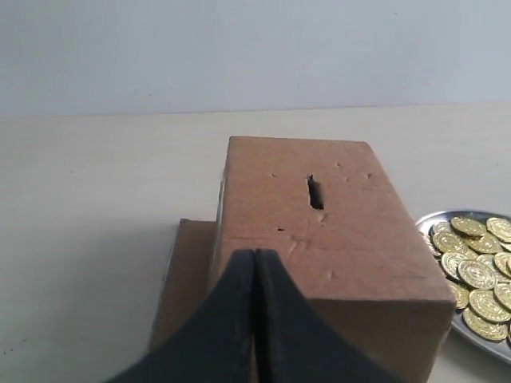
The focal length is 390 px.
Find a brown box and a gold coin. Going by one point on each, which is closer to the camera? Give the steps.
Brown box: at (341, 230), depth ≈ 25.9 cm
Gold coin: at (474, 273), depth ≈ 37.5 cm
Compare the depths: 25.9 < 37.5
Closer to the camera: brown box
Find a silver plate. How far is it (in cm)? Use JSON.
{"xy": [501, 350], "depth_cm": 31.1}
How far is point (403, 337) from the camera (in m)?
0.22
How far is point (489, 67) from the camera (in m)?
0.75
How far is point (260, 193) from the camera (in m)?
0.29
